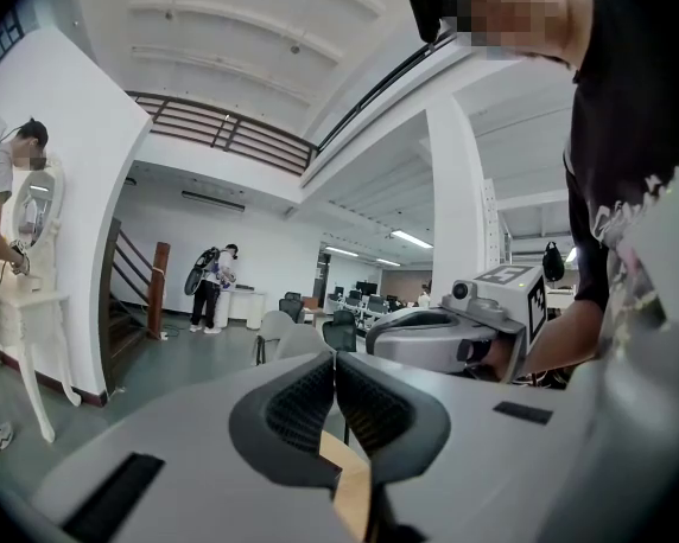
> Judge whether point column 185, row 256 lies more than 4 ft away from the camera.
yep
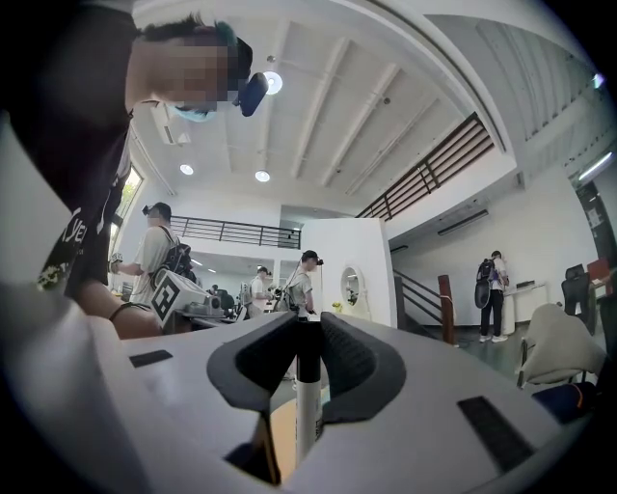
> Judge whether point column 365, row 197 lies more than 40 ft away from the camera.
nope
